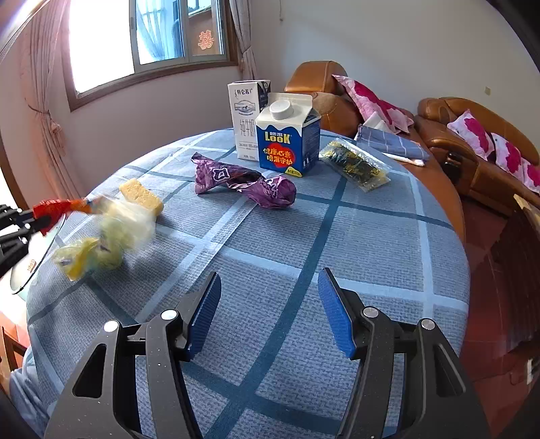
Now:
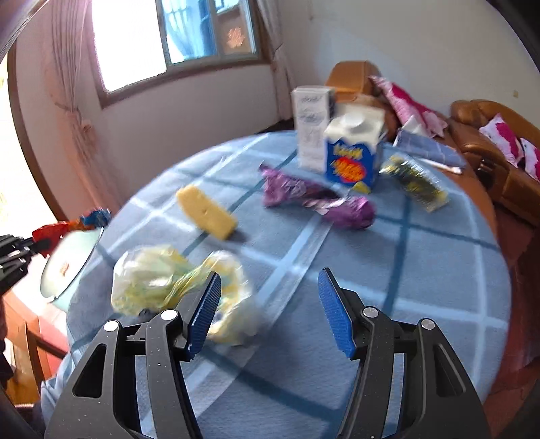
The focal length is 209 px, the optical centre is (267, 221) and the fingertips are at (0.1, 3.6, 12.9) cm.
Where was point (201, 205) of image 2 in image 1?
[137, 192]
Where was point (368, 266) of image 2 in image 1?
[287, 243]
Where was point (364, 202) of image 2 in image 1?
[281, 180]
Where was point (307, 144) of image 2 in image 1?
[243, 134]
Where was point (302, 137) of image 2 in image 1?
[238, 128]
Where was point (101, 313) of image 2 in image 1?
[52, 292]
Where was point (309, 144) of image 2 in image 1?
[245, 134]
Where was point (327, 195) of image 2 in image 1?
[253, 178]
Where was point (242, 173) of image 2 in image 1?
[185, 166]
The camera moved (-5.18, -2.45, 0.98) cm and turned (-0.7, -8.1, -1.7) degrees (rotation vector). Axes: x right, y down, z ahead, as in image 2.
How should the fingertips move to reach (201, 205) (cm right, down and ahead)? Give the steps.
Same point in image 1: (137, 192)
Lens distortion: too large to triangulate
Depth by eye ≈ 23.9 cm
Right of the camera ≈ -7.8 cm
Down from the camera ≈ -2.0 cm
Offset = (right, down, depth) - fingertips = (-7.8, -2.0, 23.9) - (0.1, 3.6, 12.9) = (-7.9, -5.6, 11.0) cm
Would closing now pinch that exact spot? no
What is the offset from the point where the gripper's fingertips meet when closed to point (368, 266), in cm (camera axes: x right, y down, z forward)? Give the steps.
Same point in image 1: (287, 243)
Lens distortion: too large to triangulate
Depth by eye ≈ 17.8 cm
Right of the camera ≈ 9.6 cm
Down from the camera ≈ 4.3 cm
Offset = (right, down, depth) - fingertips = (9.6, 4.3, 17.8) - (0.1, 3.6, 12.9) = (9.5, 0.7, 4.9) cm
Would closing now pinch that exact spot? no
